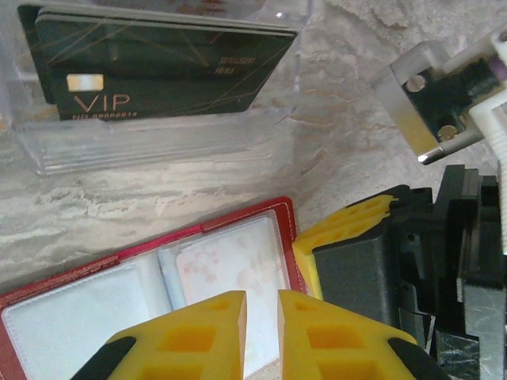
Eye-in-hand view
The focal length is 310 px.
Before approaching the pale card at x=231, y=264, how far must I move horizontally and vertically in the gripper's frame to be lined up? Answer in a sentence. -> The gripper should go 16 mm to the left and 40 mm down.
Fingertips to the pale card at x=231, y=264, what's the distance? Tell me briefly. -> I estimate 82 mm.
